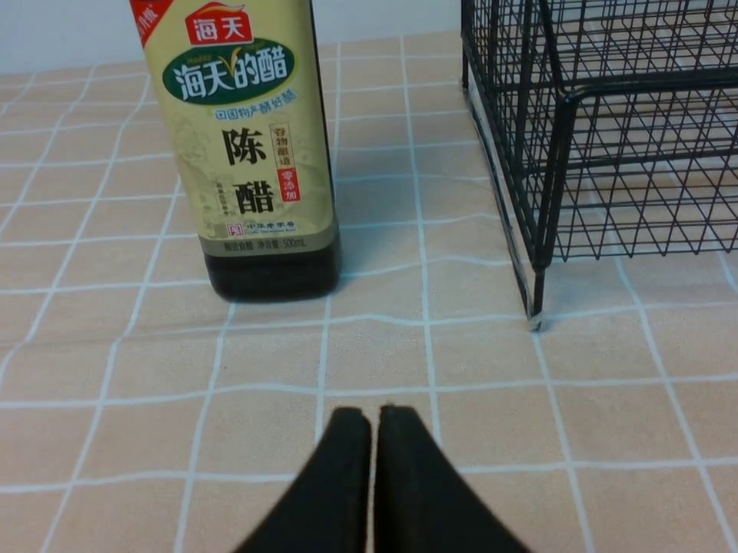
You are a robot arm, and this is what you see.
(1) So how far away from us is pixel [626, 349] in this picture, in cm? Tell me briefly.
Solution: Approximately 30.7 cm.
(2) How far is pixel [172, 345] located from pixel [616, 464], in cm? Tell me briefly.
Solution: 19.9 cm
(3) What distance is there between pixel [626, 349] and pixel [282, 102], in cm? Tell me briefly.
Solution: Approximately 18.1 cm.
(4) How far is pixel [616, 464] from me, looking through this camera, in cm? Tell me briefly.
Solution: I'd say 26.4 cm.
